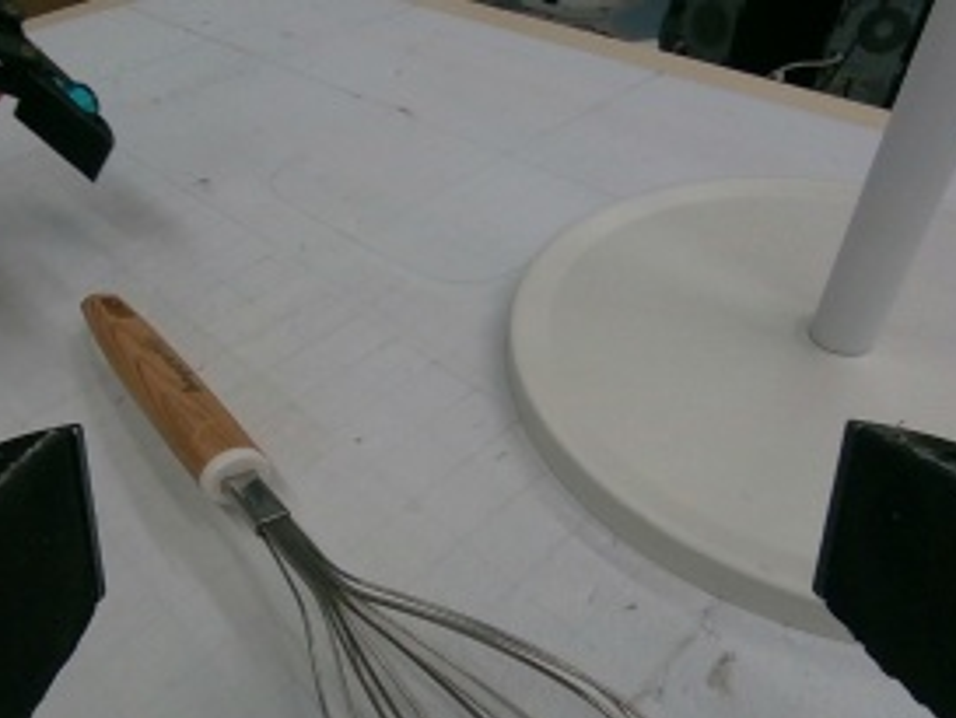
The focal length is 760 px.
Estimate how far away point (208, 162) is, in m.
0.386
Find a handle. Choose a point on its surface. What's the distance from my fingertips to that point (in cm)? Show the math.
Where the fingertips would meet: pixel (434, 464), depth ≈ 11.2 cm
Handle: pixel (211, 446), depth ≈ 20.7 cm
Forward = object depth - fingertip depth = 20.7 - 11.2 = 9.5 cm
Right of the fingertips ≈ -5.3 cm
Down from the fingertips ≈ 0.1 cm
Total distance = sqrt(forward^2 + right^2 + down^2) = sqrt(9.5^2 + (-5.3)^2 + 0.1^2) = 10.9 cm
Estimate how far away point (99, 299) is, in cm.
28.0
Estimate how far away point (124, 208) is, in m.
0.359
